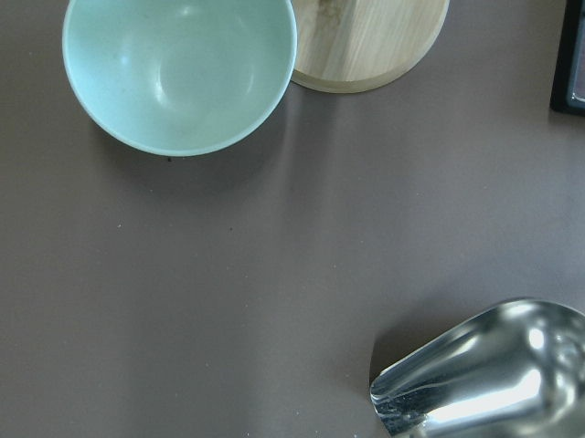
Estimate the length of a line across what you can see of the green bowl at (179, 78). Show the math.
True size ≈ 12.8 cm
Edges: (69, 78), (290, 78)
Apparent size = 290 - 69 = 221 px
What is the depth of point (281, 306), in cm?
30.1
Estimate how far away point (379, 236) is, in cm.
30.2
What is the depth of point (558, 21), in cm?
30.4
